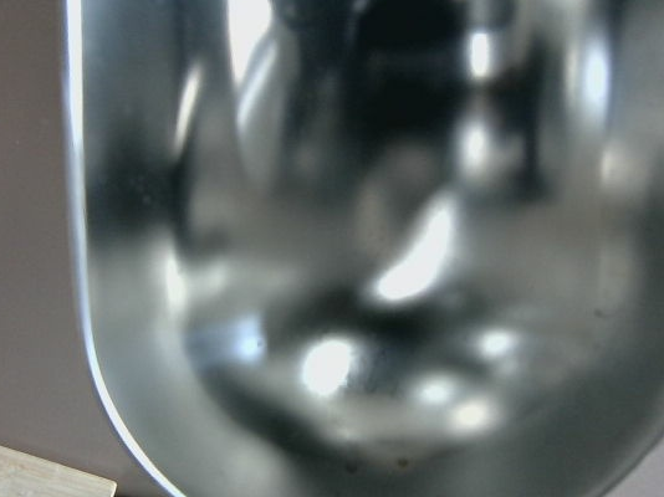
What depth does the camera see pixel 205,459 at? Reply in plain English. Looking through the camera, pixel 205,459 is about 19.6 centimetres away.
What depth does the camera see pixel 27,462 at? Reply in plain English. Looking through the camera, pixel 27,462 is about 45.3 centimetres away.
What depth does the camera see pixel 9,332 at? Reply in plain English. Looking through the camera, pixel 9,332 is about 41.0 centimetres away.
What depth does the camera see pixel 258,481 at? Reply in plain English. Looking through the camera, pixel 258,481 is about 19.8 centimetres away.
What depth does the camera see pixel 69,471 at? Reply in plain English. Looking through the camera, pixel 69,471 is about 46.5 centimetres away.
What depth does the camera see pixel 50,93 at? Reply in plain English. Looking through the camera, pixel 50,93 is about 34.4 centimetres away.
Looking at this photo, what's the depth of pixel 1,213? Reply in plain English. In this image, the depth of pixel 1,213 is roughly 37.2 centimetres.
